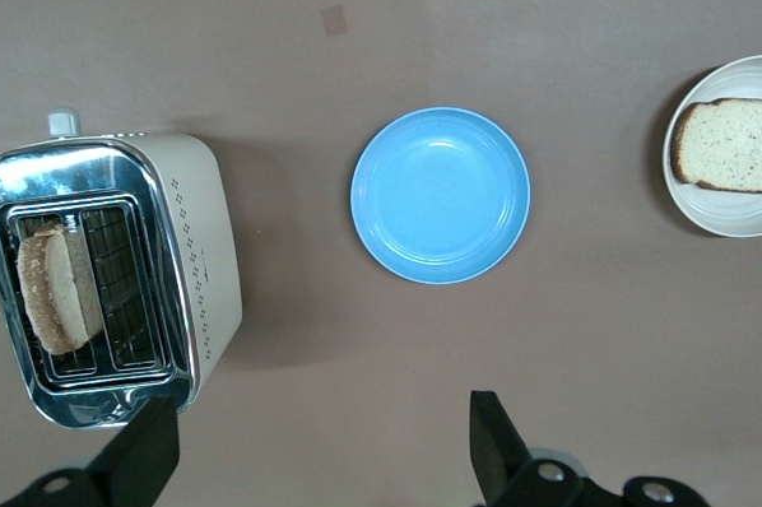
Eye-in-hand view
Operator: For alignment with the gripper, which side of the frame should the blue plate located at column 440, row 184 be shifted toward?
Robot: left
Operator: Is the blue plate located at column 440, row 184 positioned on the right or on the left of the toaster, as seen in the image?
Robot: right
